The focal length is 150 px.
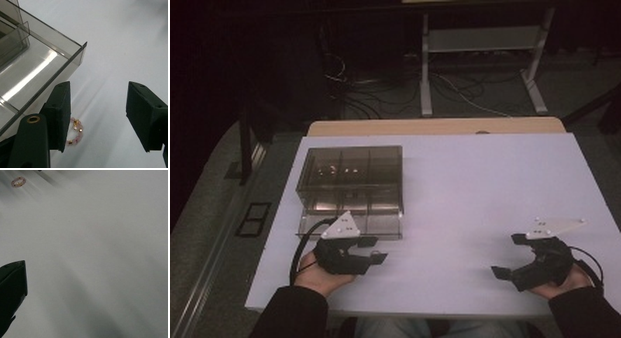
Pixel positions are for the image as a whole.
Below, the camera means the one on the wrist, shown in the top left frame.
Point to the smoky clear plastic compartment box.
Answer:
(7, 66)

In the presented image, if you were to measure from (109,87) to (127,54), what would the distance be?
6.5 centimetres

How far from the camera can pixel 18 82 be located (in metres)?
0.175

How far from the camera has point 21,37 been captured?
18.0 centimetres

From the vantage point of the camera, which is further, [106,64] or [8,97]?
[106,64]

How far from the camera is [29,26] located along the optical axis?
15.6 centimetres

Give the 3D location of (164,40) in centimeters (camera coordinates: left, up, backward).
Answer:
(-12.9, 6.9, -24.1)

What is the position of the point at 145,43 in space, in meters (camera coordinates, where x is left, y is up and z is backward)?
(-0.096, 0.062, -0.233)

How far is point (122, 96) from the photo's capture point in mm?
178

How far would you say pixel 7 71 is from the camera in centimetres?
18.1

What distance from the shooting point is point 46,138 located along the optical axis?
0.187ft

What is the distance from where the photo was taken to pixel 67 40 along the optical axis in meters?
0.138

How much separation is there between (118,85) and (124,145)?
0.227 ft

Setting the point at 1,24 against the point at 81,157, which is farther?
the point at 1,24

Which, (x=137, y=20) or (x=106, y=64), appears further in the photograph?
(x=137, y=20)

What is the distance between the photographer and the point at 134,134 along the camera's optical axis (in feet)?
0.508

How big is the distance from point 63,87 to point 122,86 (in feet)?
0.354
